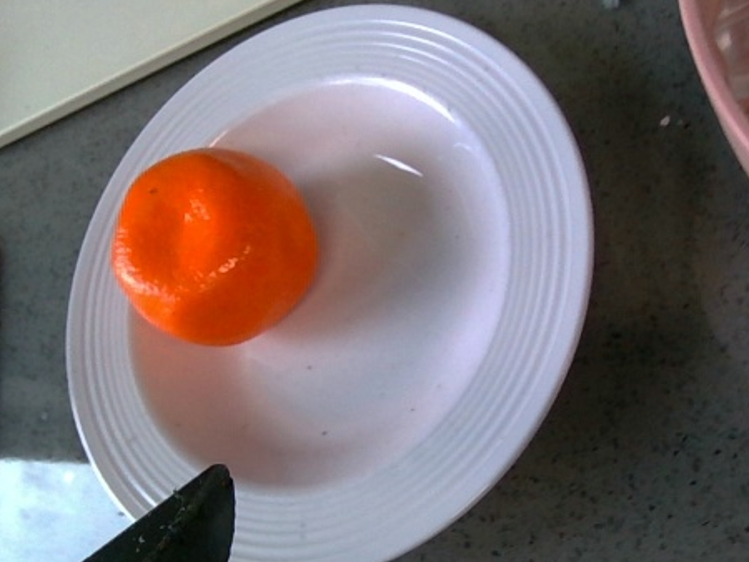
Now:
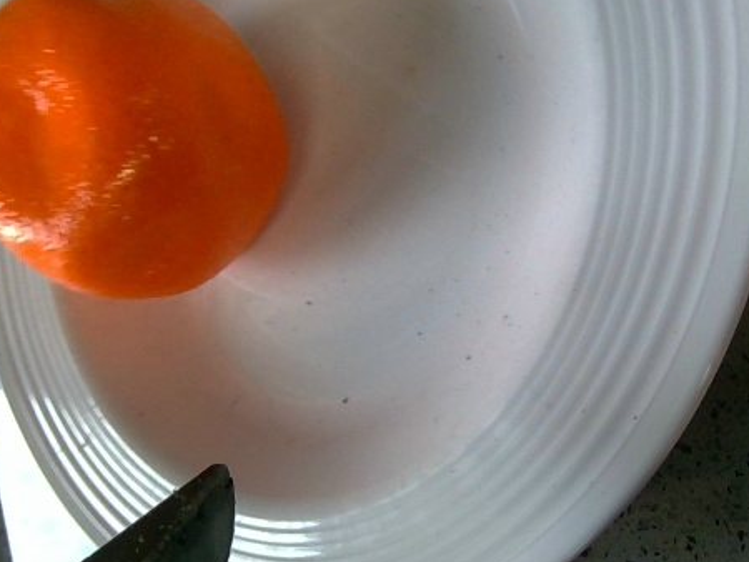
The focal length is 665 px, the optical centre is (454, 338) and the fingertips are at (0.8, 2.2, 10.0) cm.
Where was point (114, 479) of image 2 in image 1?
[150, 465]
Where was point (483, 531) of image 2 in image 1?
[410, 502]
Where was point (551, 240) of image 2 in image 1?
[472, 344]
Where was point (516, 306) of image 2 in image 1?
[446, 379]
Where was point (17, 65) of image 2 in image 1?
[176, 194]
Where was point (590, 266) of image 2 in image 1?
[489, 357]
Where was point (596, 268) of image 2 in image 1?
[493, 358]
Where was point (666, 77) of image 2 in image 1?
[538, 268]
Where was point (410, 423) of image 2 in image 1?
[368, 445]
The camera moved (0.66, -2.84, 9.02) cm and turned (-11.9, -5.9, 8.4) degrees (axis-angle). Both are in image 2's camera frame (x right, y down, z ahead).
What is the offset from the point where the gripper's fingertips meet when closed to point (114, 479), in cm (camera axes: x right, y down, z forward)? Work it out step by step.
In image 1: (150, 465)
Lens distortion: small
With the camera's turn undone = (150, 465) rotated by (11.9, 5.9, -8.4) degrees = (246, 359)
Parallax in x = 246 - 114 = 132 px
Pixels from centre = 246 - 454 = -208 px
Depth = (focal length * move right - pixels from centre * move ahead) / parallax = (665 * 0.66 - (-208) * 9.02) / 132 = (438.9 - (-1876.16)) / 132 = 2315.06 / 132 = 17.5 cm
Right of the camera = (x - centre x) * depth / focal length = (114 - 454) * 17.5 / 665 = -8.9 cm
Down from the camera = (y - centre y) * depth / focal length = (479 - 338) * 17.5 / 665 = 3.7 cm
From the fingertips = (right, down, depth) - fingertips = (-8.9, 3.7, 17.5) - (0.8, 2.2, 10.0) = (-9.7, 1.5, 7.5) cm
Between the fingers? no
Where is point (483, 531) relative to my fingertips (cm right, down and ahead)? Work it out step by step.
In image 1: (410, 502)
Lens distortion: small
With the camera's turn undone = (410, 502) rotated by (11.9, 5.9, -8.4) degrees = (493, 361)
Parallax in y = 361 - 531 = -170 px
Pixels from centre = 361 - 338 = 23 px
Depth = (focal length * move down - pixels from centre * move ahead) / parallax = (665 * (-2.84) - 23 * 9.02) / (-170) = (-1888.6 - 207.46) / (-170) = -2096.06 / (-170) = 12.3 cm
Right of the camera = (x - centre x) * depth / focal length = (483 - 454) * 12.3 / 665 = 0.5 cm
Down from the camera = (y - centre y) * depth / focal length = (531 - 338) * 12.3 / 665 = 3.6 cm
From the fingertips = (right, down, depth) - fingertips = (0.5, 3.6, 12.3) - (0.8, 2.2, 10.0) = (-0.3, 1.4, 2.3) cm
Between the fingers? no
